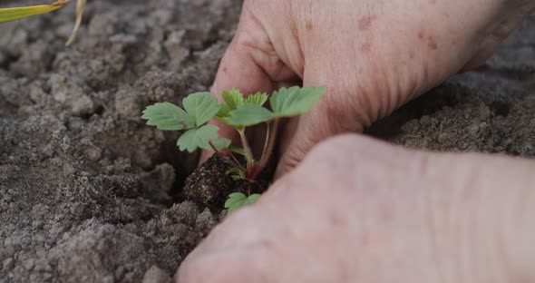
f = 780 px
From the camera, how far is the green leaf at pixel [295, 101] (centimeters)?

I'd estimate 31.9 centimeters.

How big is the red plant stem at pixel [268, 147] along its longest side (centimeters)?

Probably 2.9 centimeters.

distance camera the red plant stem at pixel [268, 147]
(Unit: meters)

It's 0.349 meters away.

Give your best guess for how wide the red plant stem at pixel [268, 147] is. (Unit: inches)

I'd estimate 0.1 inches.

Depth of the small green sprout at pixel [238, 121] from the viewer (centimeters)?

Approximately 31.6 centimeters.

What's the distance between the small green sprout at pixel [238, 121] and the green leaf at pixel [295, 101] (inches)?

That's roughly 1.0 inches.

